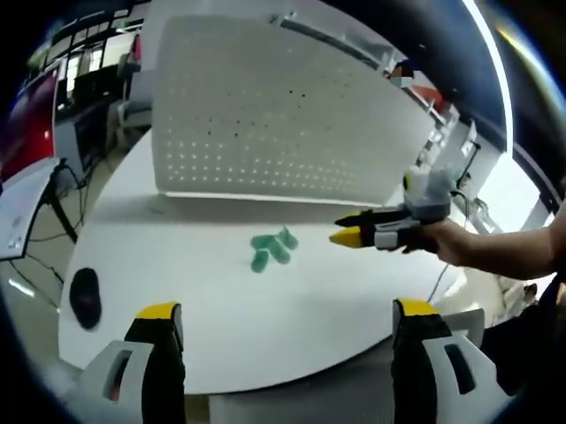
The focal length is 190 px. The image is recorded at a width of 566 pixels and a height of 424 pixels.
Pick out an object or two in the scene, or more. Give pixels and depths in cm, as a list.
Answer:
- white table [222,327]: 22.3 cm

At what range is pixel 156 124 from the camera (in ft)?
0.82

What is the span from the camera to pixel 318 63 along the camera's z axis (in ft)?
0.82

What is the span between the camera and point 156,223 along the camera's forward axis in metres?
0.31

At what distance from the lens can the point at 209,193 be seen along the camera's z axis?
39.9cm

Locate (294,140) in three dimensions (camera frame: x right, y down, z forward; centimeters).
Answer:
(1.7, -15.5, 36.2)

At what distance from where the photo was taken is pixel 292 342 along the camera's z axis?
9.22 inches

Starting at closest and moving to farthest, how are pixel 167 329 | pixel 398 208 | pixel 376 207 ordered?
pixel 167 329 → pixel 398 208 → pixel 376 207

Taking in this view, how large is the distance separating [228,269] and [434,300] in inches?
20.84

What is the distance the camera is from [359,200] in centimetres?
56.5

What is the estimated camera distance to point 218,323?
22.5 centimetres

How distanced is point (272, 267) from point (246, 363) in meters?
0.17

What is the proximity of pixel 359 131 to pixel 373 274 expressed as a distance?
0.33 m

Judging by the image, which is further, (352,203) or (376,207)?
(376,207)

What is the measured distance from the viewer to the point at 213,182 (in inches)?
15.00

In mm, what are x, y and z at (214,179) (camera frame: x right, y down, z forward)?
(-152, -78, 377)

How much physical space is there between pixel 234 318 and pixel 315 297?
0.14 m

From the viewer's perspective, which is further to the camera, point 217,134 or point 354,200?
point 354,200
